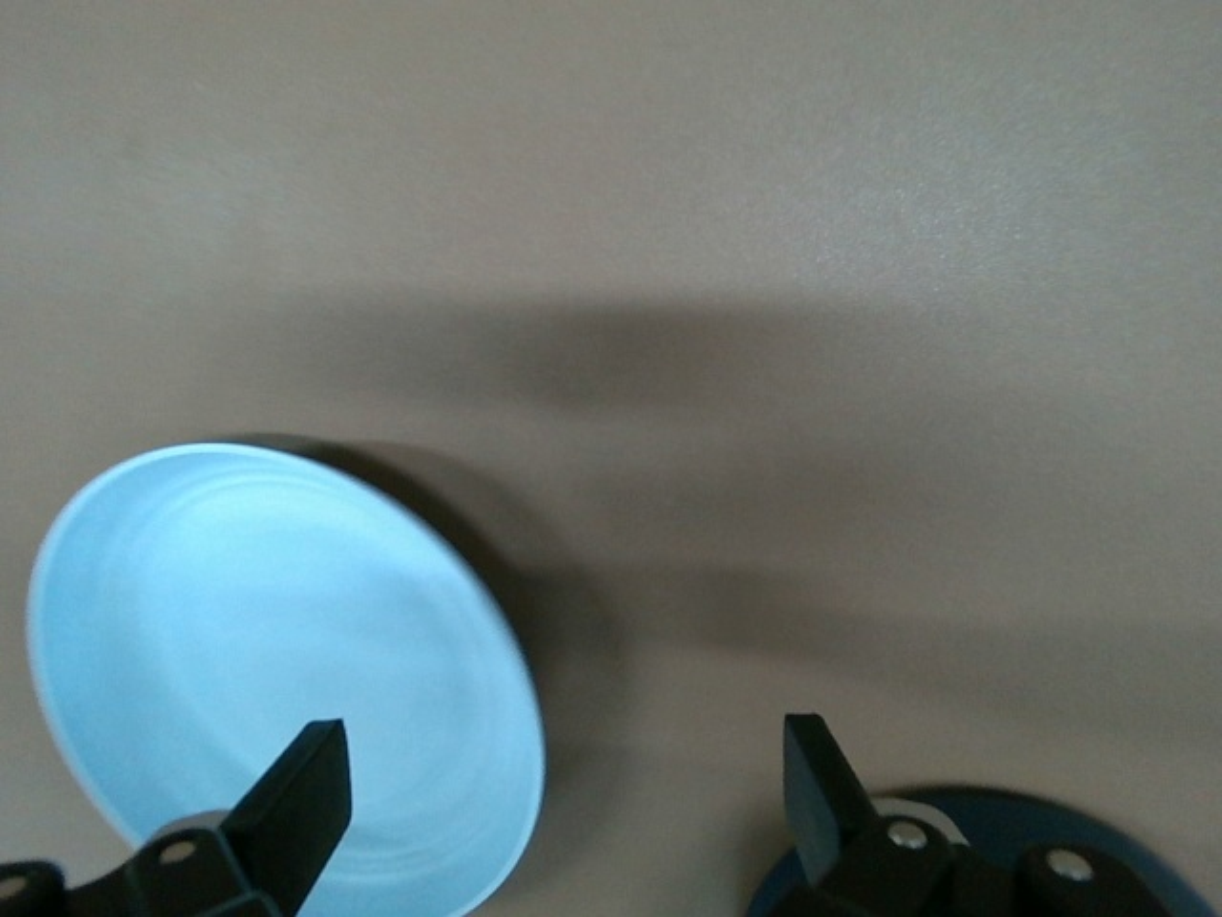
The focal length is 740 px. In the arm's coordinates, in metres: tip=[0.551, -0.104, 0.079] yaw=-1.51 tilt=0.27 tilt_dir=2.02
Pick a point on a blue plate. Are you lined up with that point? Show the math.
Blue plate: pixel (289, 652)
Spot straight below the gripper: (644, 585)
Error right in the image ≈ -0.138 m
Error up in the image ≈ -0.037 m
Image right, in the arm's axes = (cos(yaw), sin(yaw)) = (cos(-1.51), sin(-1.51)) = (0.061, -0.998)
Image up, in the arm's axes = (-sin(yaw), cos(yaw)) = (0.998, 0.061)
Move = error right * image right + error up * image up = -0.138 * (0.061, -0.998) + (-0.037) * (0.998, 0.061) = (-0.045, 0.135) m
Goal = tip + move = (0.551, -0.104) + (-0.045, 0.135) = (0.506, 0.031) m
Distance to move = sqrt((-0.045)^2 + 0.135^2) = 0.142 m
Lined up (within 0.02 m)? 0.142 >= 0.02, so no
